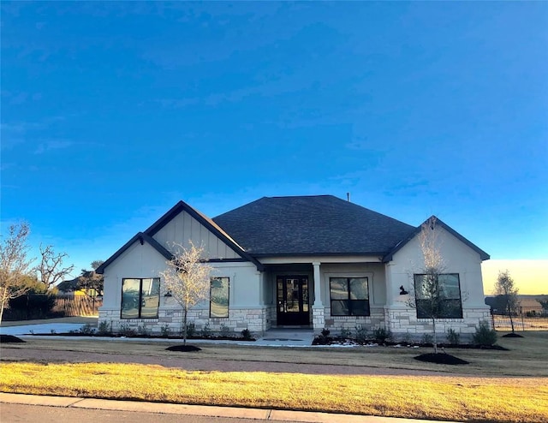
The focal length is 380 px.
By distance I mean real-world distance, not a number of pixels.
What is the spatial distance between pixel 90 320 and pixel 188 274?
55.7 feet

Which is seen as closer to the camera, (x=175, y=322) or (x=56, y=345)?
(x=56, y=345)

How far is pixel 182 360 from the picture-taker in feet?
34.3

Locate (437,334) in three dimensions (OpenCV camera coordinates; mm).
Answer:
(6715, 5058, 15766)

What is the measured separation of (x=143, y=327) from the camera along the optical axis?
17000mm

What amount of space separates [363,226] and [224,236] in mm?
7194

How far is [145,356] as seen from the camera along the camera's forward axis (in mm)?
11062

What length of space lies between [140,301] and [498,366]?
45.7 ft

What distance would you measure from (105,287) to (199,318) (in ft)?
15.4

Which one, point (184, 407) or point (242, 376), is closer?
point (184, 407)

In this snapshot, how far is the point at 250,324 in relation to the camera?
16.7m

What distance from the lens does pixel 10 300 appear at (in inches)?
1086

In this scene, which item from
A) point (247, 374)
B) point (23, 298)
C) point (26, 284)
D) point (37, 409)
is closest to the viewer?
point (37, 409)

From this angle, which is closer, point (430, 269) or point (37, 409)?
point (37, 409)

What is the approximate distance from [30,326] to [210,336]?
463 inches

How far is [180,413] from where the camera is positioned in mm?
6035

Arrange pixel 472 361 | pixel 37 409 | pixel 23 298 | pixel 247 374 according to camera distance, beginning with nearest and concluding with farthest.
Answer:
pixel 37 409 → pixel 247 374 → pixel 472 361 → pixel 23 298

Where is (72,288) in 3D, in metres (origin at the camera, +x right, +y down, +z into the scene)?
(-28.70, 11.03, 54.50)

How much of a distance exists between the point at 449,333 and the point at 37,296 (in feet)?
93.4

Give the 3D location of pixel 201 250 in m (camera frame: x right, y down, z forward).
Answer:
(-3.14, 1.69, 16.62)

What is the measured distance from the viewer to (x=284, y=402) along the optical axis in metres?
6.46

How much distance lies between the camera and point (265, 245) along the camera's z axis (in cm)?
1830

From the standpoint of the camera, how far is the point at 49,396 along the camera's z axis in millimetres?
6906
